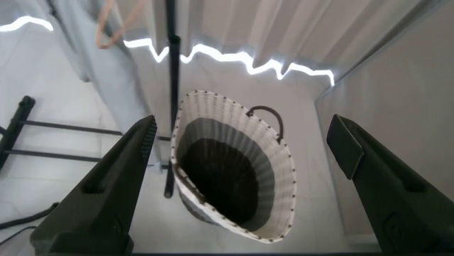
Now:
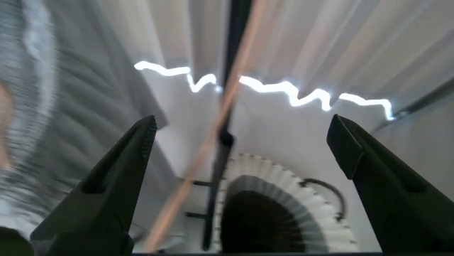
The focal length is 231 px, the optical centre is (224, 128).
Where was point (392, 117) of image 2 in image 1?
[334, 84]
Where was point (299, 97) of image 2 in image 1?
[254, 66]
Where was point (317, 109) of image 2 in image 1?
[272, 78]
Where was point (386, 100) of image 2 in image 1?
[330, 70]
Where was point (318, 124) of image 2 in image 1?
[272, 90]
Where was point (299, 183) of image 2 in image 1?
[247, 114]
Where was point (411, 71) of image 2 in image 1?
[345, 40]
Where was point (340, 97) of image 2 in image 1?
[292, 67]
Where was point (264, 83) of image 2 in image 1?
[222, 53]
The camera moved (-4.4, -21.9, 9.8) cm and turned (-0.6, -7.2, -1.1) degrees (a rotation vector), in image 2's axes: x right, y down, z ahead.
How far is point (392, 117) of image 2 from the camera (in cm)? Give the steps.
Match in image 1: (334, 84)
Lens distortion: small
Corrected for the turn = (334, 84) rotated by (0.6, 7.2, 1.1) degrees = (373, 81)
Shift in y = 81 - 117 = -36 px
Pixels from centre = 81 - 128 = -47 px
Depth = (focal length * move down - pixels from centre * move ahead) / shift = (231 * (-21.9) - (-47) * 9.8) / (-36) = (-5058.9 - (-460.6)) / (-36) = -4598.3 / (-36) = 127.7 cm
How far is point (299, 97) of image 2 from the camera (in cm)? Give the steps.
Match in image 1: (254, 66)
Lens distortion: small
Corrected for the turn = (254, 66) rotated by (0.6, 7.2, 1.1) degrees = (286, 63)
Shift in y = 63 - 97 = -34 px
Pixels from centre = 63 - 128 = -65 px
Depth = (focal length * move down - pixels from centre * move ahead) / shift = (231 * (-21.9) - (-65) * 9.8) / (-34) = (-5058.9 - (-637)) / (-34) = -4421.9 / (-34) = 130.1 cm
